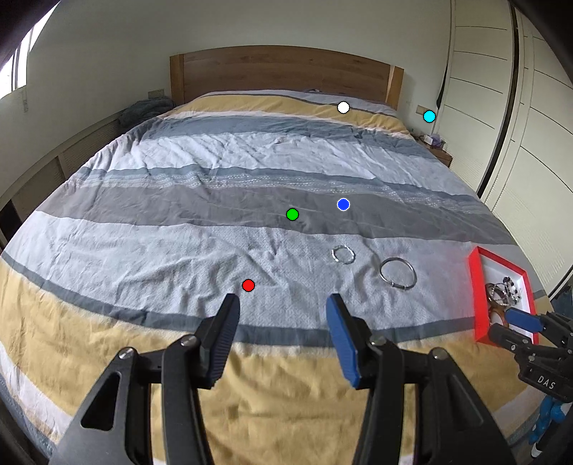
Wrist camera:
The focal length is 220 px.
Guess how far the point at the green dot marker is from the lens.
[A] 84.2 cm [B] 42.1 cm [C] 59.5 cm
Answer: [B]
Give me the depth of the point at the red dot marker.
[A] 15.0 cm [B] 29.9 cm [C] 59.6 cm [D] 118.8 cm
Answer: [B]
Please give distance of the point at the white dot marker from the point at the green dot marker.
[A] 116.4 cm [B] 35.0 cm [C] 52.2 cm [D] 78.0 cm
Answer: [A]
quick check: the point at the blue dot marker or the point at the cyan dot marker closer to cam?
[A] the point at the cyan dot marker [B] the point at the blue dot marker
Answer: [B]
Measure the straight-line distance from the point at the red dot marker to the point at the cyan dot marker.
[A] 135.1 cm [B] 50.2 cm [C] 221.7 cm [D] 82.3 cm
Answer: [C]
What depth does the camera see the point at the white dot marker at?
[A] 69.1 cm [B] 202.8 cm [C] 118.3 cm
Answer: [C]
